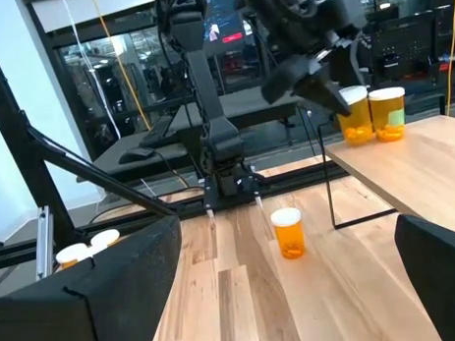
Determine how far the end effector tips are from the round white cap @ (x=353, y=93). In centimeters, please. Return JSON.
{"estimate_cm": 35.8}

